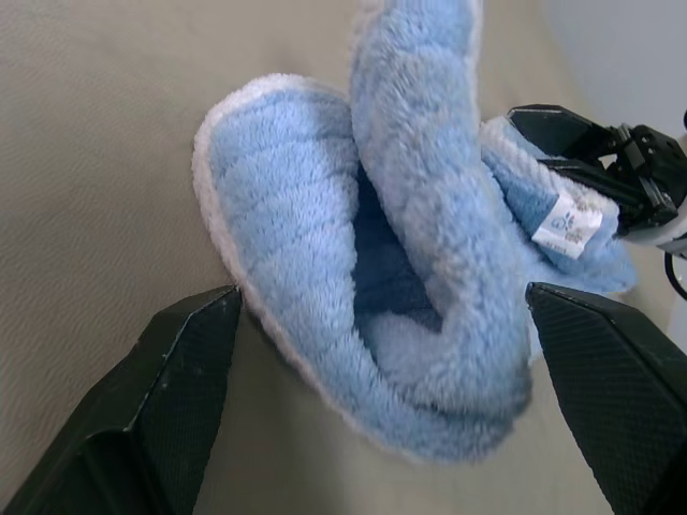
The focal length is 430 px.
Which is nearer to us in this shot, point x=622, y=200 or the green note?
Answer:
not found
Where along the depth axis is point x=143, y=103, counting from the camera?
Answer:
~11.0 centimetres
At which pixel can you see the small white tag, and how far away, in cm?
Answer:
x=565, y=225, 19.7 centimetres
does point x=516, y=203 sit further than 10 centimetres away from the lens
(Y/N)
Answer:
Y
